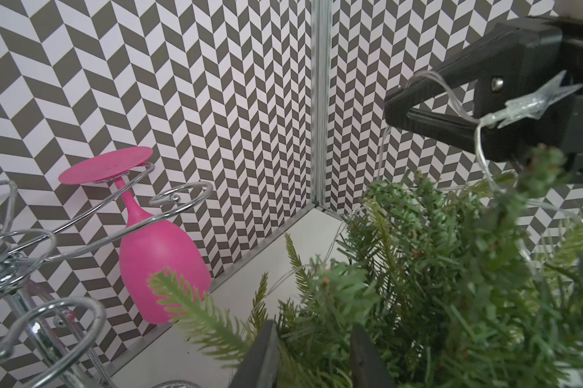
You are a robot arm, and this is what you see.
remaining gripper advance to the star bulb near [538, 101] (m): 0.065
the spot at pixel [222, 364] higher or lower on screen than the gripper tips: lower
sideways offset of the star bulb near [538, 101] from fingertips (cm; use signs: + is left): -12.2
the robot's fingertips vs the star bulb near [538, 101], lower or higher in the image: lower
